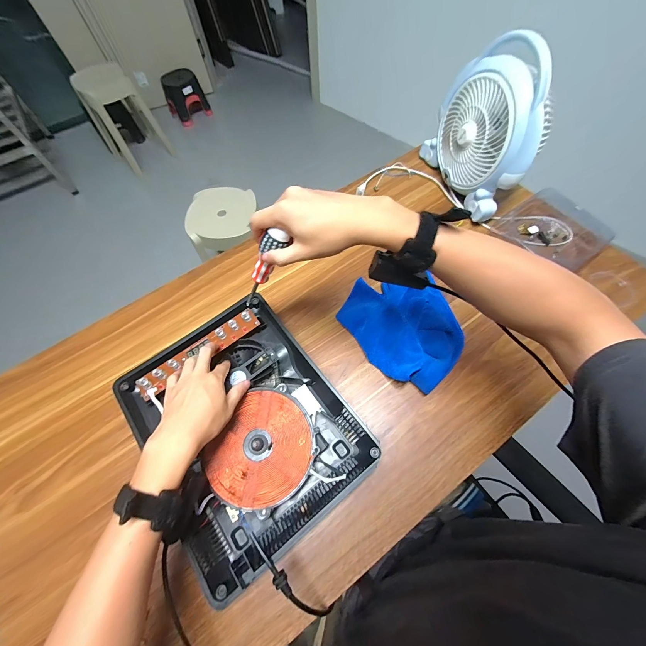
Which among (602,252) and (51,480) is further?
(602,252)

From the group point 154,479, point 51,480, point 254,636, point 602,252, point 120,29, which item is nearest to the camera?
point 154,479

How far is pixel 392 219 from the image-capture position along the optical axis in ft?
0.963

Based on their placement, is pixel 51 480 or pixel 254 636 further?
pixel 51 480

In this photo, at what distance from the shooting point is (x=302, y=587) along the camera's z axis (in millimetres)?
389

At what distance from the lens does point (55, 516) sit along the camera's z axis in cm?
43.0

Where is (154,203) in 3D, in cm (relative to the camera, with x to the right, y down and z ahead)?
(-127.8, -91.1, 221.6)

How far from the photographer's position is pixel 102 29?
5.862 feet

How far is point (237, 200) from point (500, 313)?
3.451 ft

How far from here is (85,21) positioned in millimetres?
1736

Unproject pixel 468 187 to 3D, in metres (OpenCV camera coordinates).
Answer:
(0.313, -0.290, 0.626)

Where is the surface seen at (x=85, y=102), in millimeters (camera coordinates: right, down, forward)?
(-1283, -1194, 1575)

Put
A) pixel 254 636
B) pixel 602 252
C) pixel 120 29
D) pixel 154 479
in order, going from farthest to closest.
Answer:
pixel 120 29, pixel 602 252, pixel 254 636, pixel 154 479

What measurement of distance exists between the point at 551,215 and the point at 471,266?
1.786 ft

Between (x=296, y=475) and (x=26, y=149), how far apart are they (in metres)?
2.149

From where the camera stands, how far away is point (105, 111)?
1.565 meters

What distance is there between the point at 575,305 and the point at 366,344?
0.292 m

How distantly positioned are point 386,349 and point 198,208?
0.922m

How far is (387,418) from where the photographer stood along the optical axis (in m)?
0.474

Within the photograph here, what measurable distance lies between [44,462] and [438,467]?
24.57 inches

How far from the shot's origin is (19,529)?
0.414 meters

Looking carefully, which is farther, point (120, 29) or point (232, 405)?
point (120, 29)

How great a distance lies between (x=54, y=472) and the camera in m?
0.463
